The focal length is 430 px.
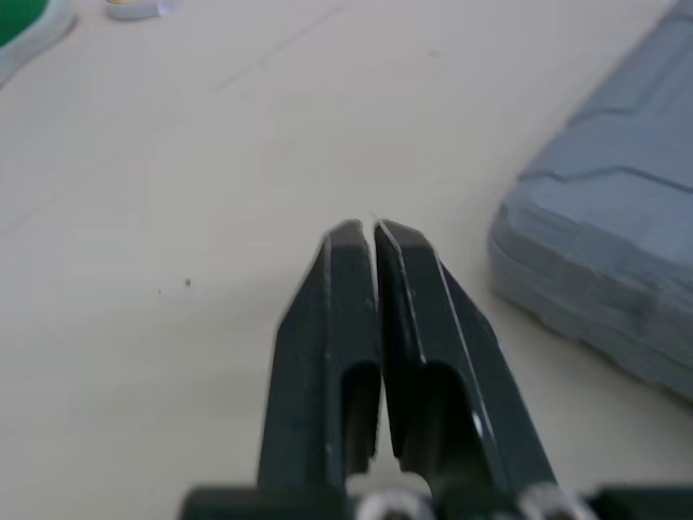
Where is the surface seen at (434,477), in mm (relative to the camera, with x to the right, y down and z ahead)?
(13, 33, 63)

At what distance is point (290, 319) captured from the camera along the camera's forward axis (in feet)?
0.21

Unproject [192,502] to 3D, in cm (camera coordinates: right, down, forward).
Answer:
(-1.8, 2.8, 4.8)

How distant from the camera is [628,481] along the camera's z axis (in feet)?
0.36

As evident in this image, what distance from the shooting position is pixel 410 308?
2.52 inches

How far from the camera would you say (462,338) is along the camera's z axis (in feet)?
0.20

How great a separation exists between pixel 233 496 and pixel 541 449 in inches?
1.61

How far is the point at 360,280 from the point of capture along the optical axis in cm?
6.8

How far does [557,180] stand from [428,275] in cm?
7.3

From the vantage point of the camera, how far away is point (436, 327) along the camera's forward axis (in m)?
0.06

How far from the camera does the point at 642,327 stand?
10.2 cm

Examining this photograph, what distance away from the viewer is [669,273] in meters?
0.09

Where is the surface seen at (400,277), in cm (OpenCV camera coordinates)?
(0.9, 0.3, 6.9)

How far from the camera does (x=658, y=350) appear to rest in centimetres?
10.2
